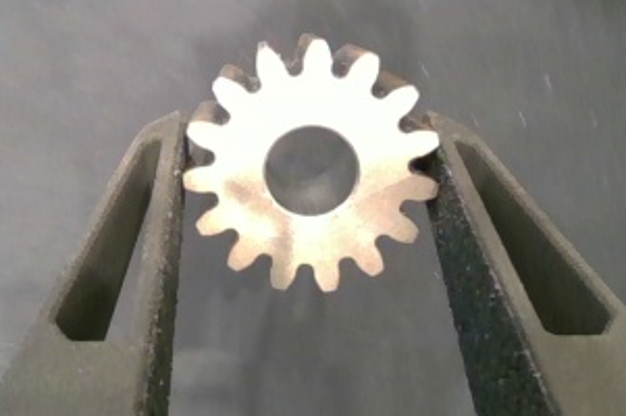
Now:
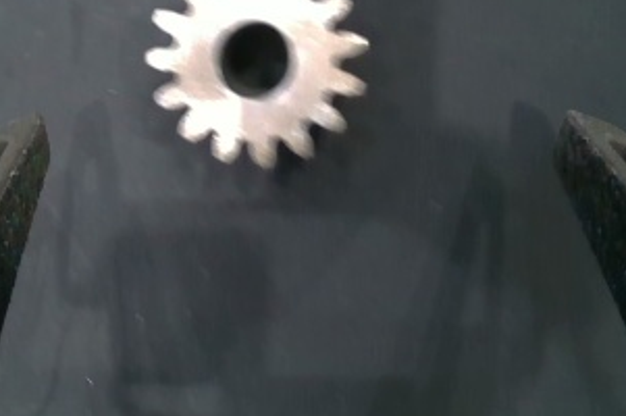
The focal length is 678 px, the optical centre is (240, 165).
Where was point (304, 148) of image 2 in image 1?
out of view
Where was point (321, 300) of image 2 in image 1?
out of view
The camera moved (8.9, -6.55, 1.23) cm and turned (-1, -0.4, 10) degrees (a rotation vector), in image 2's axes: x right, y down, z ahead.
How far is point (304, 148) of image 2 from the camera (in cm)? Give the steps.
Match in image 1: out of view, so can't triangulate
Depth ≈ 13.7 cm
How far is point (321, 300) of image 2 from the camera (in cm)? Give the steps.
Match in image 1: out of view, so can't triangulate
Depth ≈ 16.8 cm
